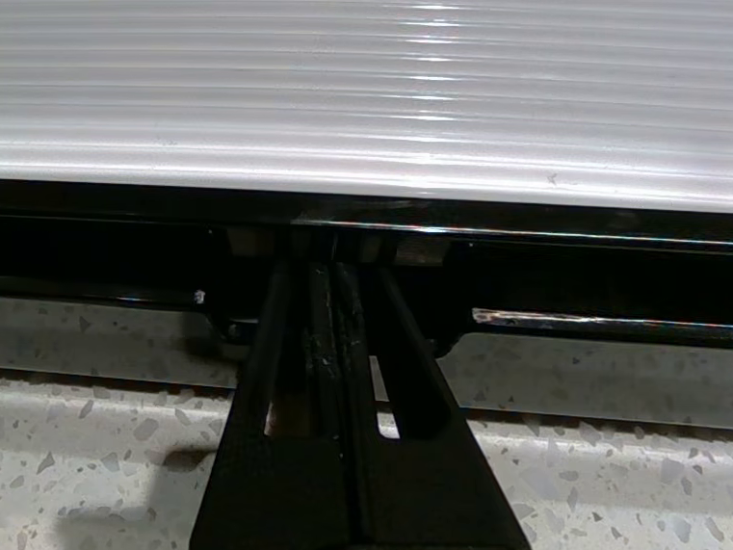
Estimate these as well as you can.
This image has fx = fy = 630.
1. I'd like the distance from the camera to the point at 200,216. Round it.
10 cm
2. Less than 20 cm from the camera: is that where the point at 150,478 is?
yes
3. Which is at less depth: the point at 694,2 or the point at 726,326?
the point at 726,326
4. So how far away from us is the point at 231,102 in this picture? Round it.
11 cm
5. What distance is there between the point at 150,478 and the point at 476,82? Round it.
11 cm
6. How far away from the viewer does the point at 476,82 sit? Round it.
12 cm
